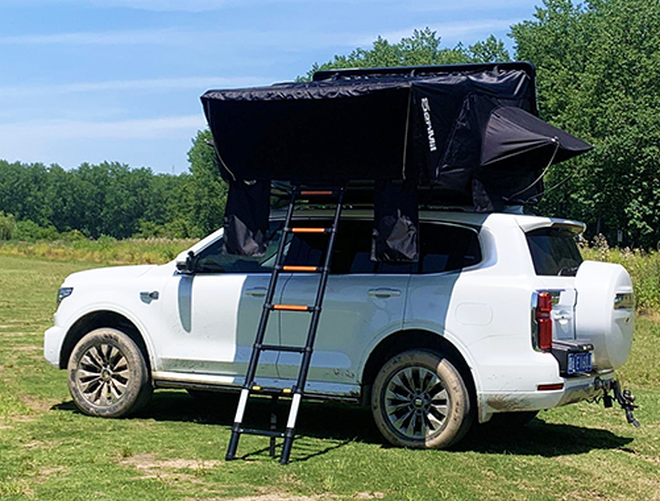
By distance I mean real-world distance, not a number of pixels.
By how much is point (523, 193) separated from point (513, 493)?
3.40m

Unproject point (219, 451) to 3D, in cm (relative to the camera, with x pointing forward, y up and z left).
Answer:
(917, -154, 85)

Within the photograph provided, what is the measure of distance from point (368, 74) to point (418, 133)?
248cm

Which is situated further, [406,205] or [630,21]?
[630,21]

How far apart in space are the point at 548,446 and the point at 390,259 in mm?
2109

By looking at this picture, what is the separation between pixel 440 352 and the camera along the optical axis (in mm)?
9235

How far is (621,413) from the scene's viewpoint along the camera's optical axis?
11.7 meters

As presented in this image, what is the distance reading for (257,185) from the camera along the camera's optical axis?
32.6 feet

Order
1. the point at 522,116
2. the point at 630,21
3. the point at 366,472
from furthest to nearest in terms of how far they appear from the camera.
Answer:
the point at 630,21 → the point at 522,116 → the point at 366,472

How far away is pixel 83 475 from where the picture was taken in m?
8.07

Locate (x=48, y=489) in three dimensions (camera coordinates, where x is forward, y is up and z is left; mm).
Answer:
(7593, -1507, 1780)

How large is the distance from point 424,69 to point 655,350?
8553 millimetres

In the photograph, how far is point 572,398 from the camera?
358 inches

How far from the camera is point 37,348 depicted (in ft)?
56.7

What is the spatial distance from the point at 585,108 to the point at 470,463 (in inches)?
2325

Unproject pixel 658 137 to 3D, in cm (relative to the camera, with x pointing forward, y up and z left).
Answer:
(6308, 611, -1784)

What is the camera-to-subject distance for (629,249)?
28.4m

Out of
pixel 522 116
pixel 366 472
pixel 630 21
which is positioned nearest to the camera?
pixel 366 472

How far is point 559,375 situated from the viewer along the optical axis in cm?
886

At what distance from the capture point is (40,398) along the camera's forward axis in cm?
1185

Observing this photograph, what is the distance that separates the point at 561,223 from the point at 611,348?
3.55ft
